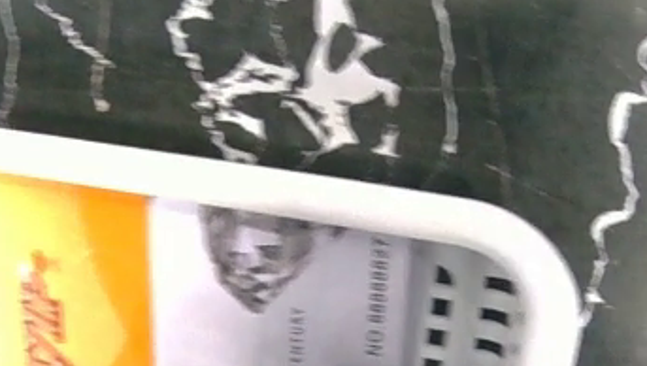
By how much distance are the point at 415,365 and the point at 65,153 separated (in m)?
0.09

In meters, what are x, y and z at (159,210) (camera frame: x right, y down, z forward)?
(-0.034, 0.006, 0.168)

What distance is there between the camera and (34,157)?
151mm

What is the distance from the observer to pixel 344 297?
0.530 feet

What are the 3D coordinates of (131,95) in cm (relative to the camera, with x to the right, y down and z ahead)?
(-4.4, -2.0, 19.1)

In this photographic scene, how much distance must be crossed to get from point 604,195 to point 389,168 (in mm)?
45

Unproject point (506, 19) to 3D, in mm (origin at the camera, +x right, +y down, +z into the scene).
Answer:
(36, -32, 168)

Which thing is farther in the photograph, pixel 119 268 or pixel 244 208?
pixel 119 268

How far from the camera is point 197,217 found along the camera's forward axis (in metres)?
0.17

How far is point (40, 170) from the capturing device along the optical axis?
0.15m

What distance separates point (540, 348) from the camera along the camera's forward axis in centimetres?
13.7

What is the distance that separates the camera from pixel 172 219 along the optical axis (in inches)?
6.59

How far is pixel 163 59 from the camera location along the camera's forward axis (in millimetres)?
188

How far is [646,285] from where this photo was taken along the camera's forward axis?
0.17 m

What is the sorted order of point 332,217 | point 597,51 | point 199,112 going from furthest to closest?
point 199,112
point 597,51
point 332,217

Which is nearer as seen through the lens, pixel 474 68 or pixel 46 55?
pixel 474 68

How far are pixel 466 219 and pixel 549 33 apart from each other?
2.02 inches

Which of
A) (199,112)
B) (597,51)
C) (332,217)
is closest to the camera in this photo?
(332,217)

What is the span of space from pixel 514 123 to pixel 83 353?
10.7 cm

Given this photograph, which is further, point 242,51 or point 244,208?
point 242,51

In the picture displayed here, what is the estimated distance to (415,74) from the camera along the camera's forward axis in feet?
0.57

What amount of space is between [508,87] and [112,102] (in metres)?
0.09

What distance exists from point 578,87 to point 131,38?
97 mm
